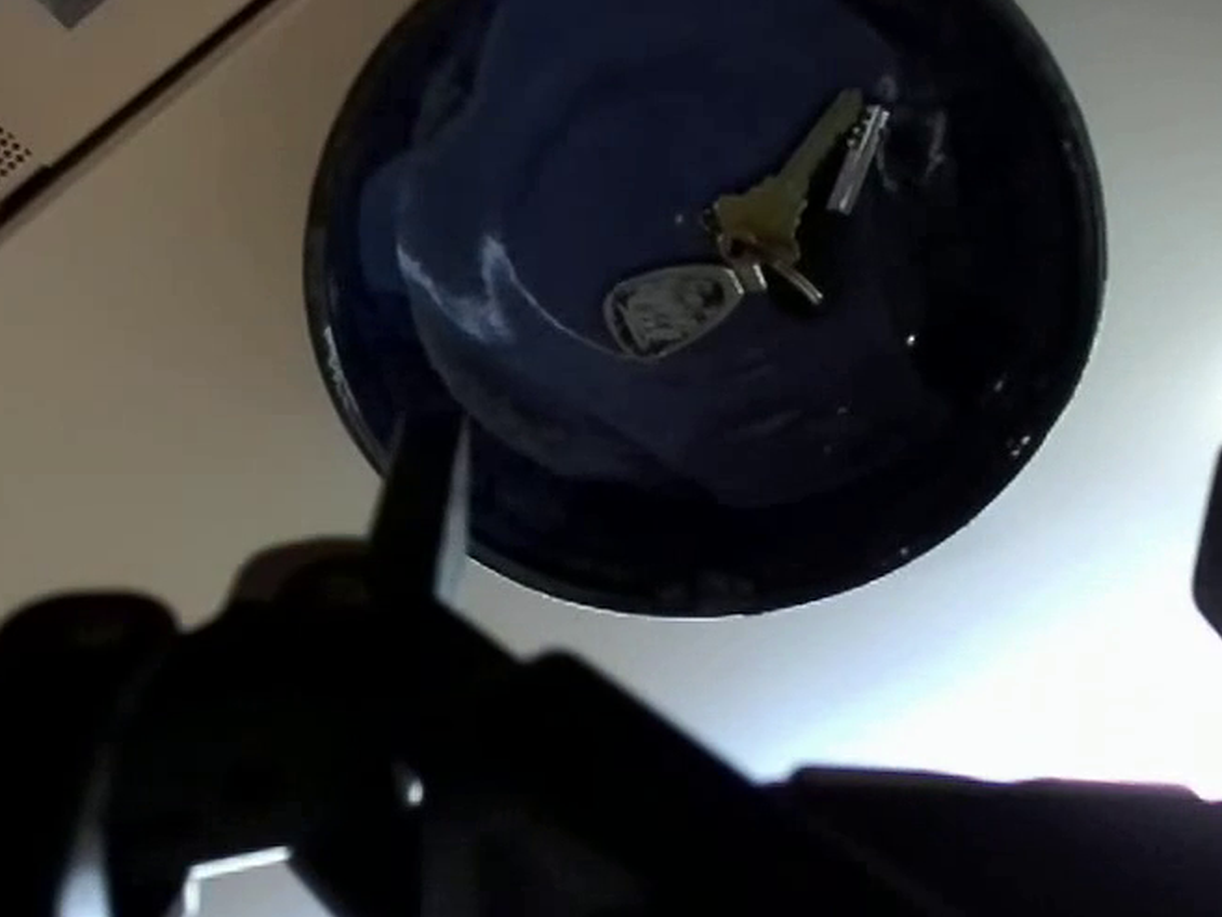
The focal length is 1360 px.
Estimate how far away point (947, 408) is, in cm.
36.3
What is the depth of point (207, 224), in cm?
37.5
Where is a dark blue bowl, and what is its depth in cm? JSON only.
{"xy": [718, 480], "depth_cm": 39.0}
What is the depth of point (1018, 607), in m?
0.461
